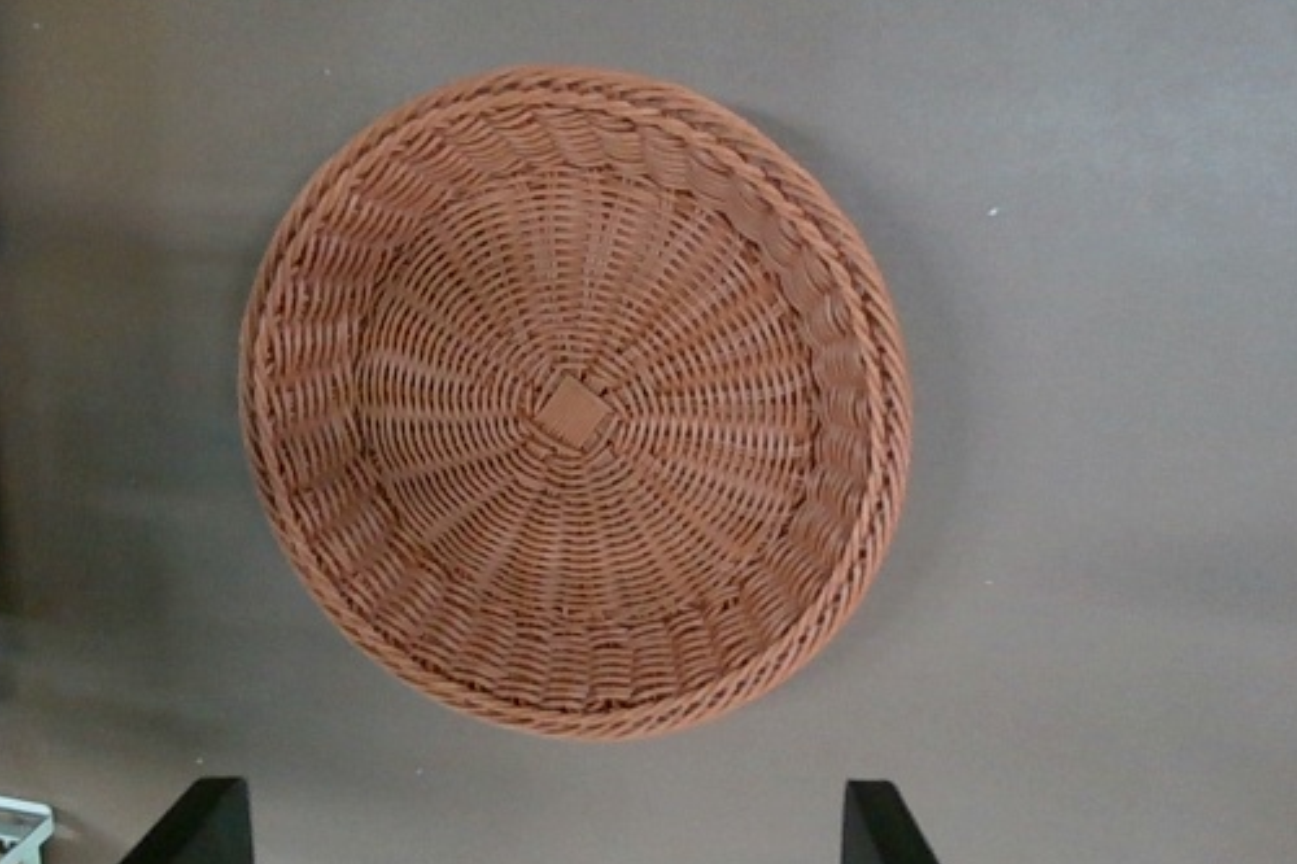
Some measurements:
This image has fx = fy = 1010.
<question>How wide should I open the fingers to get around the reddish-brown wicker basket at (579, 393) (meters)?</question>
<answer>~0.289 meters</answer>
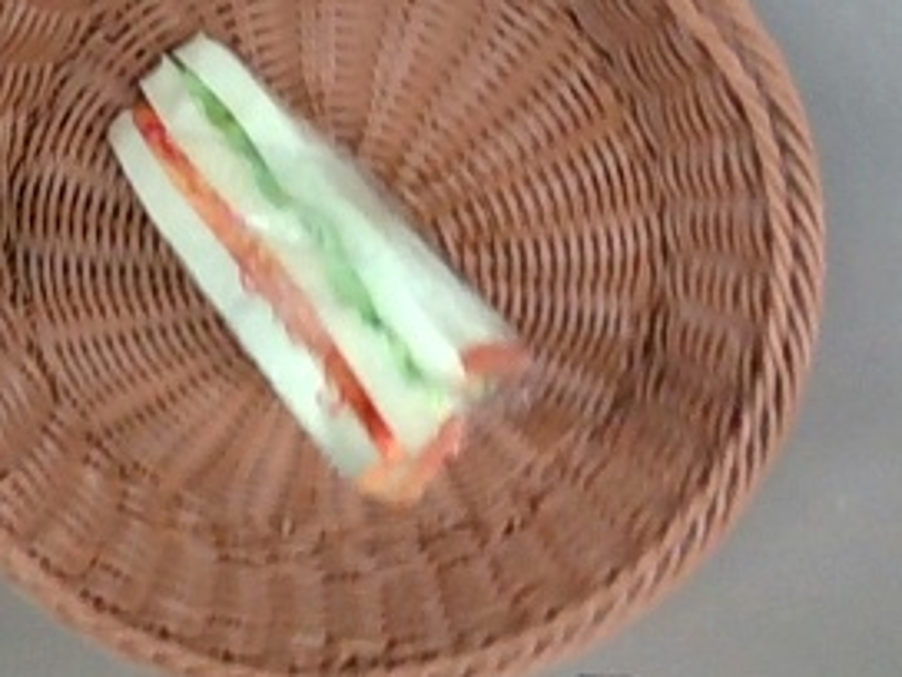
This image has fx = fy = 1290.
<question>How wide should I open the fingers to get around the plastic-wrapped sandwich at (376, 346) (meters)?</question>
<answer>~0.057 meters</answer>
